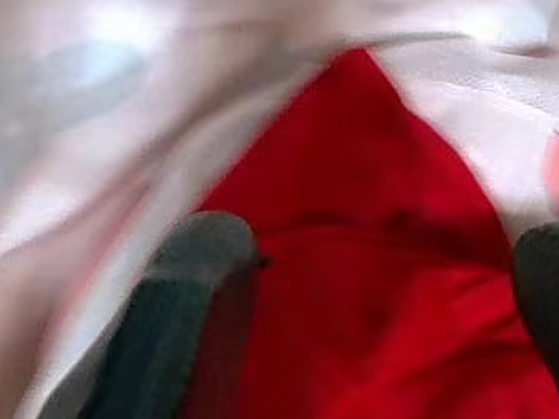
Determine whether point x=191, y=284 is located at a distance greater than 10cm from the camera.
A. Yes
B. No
B

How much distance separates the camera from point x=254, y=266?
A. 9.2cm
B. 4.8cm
A

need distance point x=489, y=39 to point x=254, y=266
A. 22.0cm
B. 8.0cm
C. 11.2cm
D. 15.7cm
D

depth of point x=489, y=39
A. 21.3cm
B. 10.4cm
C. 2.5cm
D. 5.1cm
A

